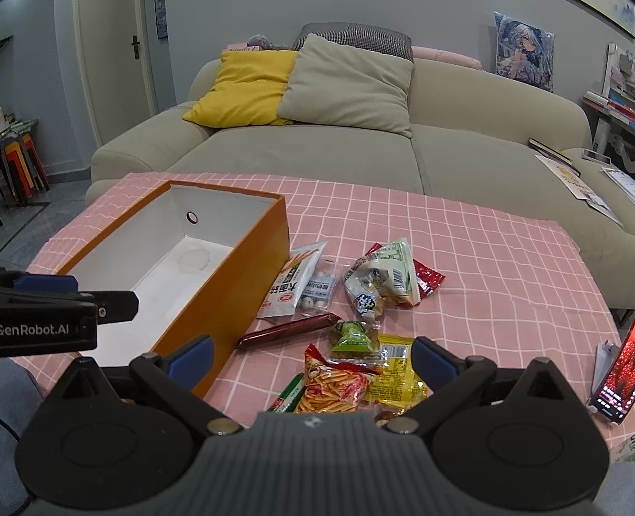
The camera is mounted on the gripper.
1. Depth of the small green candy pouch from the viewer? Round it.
0.30 m
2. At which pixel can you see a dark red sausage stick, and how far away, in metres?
(288, 330), 0.32 m
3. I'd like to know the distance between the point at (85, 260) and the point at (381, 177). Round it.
0.60 m
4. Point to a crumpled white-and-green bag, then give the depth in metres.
(381, 283), 0.35 m
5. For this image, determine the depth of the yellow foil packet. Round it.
0.30 m
